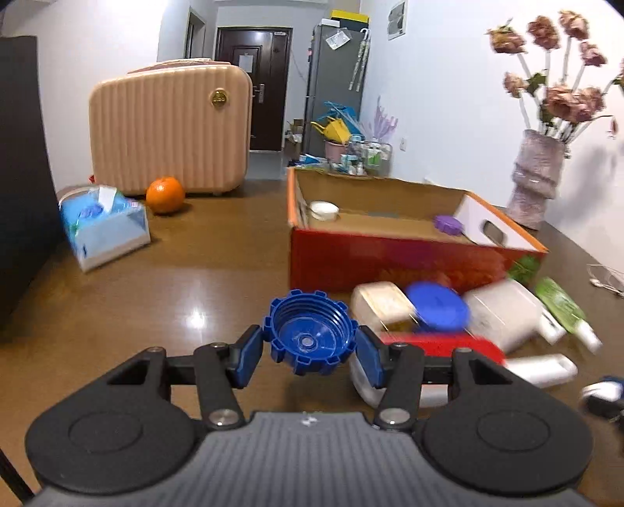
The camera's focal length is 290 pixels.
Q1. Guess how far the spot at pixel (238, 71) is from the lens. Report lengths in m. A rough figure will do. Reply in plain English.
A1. The spot at pixel (238, 71) sits about 0.4 m away.

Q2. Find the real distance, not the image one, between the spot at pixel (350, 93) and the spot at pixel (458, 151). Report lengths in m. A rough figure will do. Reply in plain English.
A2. 1.9 m

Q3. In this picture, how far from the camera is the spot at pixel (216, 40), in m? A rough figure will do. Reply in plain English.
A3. I'd say 3.4 m.

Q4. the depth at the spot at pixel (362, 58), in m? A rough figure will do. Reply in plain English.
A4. 2.5 m, roughly.

